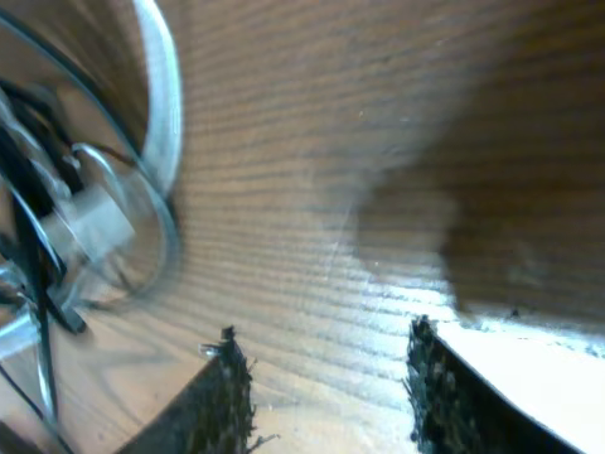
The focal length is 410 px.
(1) Estimate the real-world distance between the point at x=148, y=102 and the point at x=199, y=329.
Solution: About 9.4 centimeters
(2) Need depth of the point at x=148, y=102 from the camera.
Solution: About 14.9 centimeters
(3) how much deeper in the frame is the point at x=146, y=236 than the point at x=490, y=19
Solution: About 10.0 centimeters
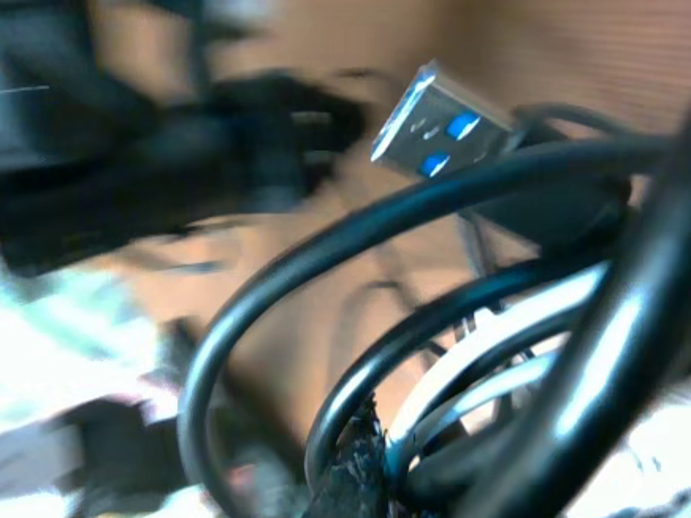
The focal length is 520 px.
(4) Estimate the real-world distance between the point at x=141, y=92 and the point at x=358, y=352.
Solution: About 25.4 centimeters
(5) Need depth of the point at x=279, y=414 from the camera.
Solution: About 48.4 centimeters
(6) how much deeper in the frame is the point at x=615, y=95 than the point at x=141, y=92
Solution: About 4.5 centimeters
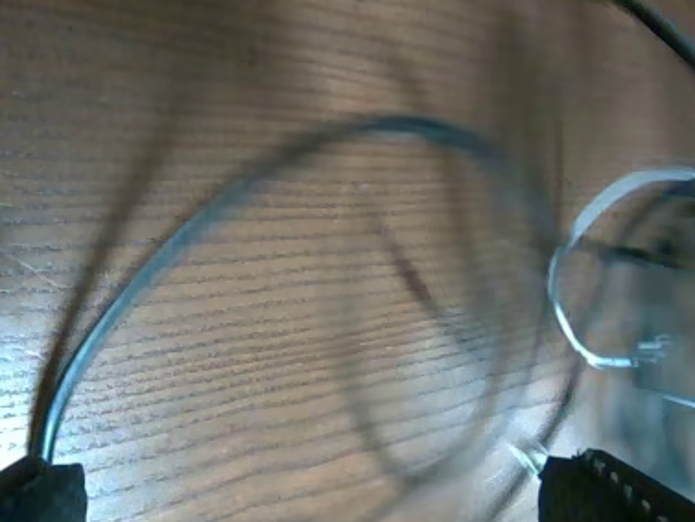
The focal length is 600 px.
(7) Estimate the real-world distance between the point at x=188, y=517 and the point at x=275, y=30.
Solution: About 13.4 centimeters
(8) Need depth of the point at x=168, y=379 from the camera.
Solution: About 15.1 centimeters
(9) how much deeper in the frame is the point at x=393, y=209 than the point at x=275, y=30
Solution: About 4.4 centimeters
